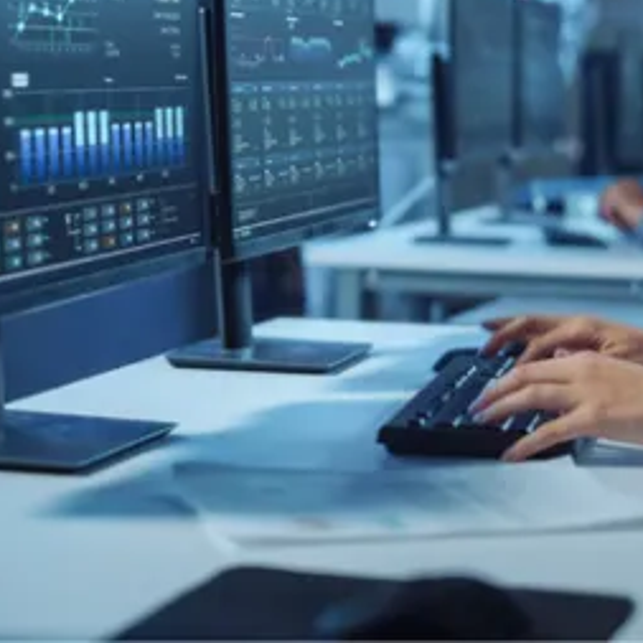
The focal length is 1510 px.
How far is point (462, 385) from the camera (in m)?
1.256
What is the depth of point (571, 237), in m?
3.094
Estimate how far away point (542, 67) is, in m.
3.650
